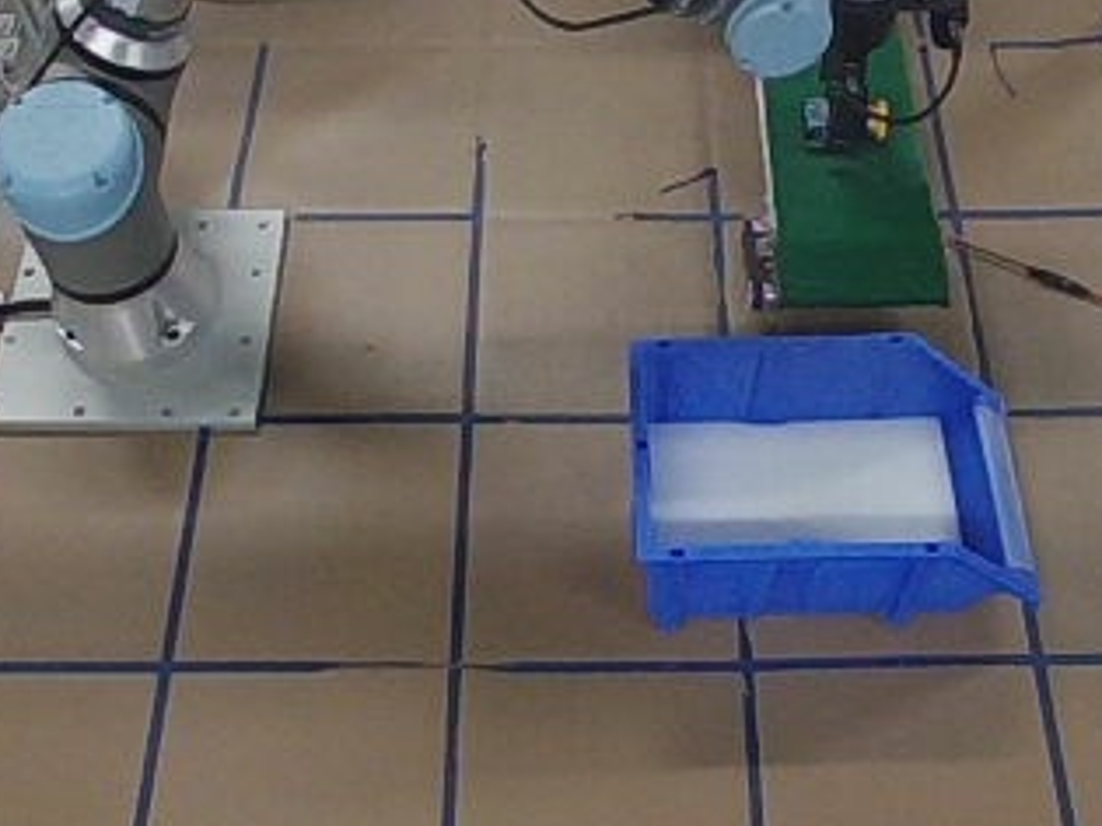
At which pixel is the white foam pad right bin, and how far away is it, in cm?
(715, 481), 111.4 cm
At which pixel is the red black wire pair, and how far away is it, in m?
(1065, 288), 1.245 m
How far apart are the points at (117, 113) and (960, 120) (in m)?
0.837
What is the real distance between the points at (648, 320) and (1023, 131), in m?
0.465
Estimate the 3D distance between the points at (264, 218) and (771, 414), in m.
0.543
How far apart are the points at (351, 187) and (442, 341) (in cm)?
21.8
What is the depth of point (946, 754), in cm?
102.4
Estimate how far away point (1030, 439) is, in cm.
116.4
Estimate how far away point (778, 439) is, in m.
1.137
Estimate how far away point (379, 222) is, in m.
1.299
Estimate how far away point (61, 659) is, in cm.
106.6
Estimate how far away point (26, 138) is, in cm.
103.1
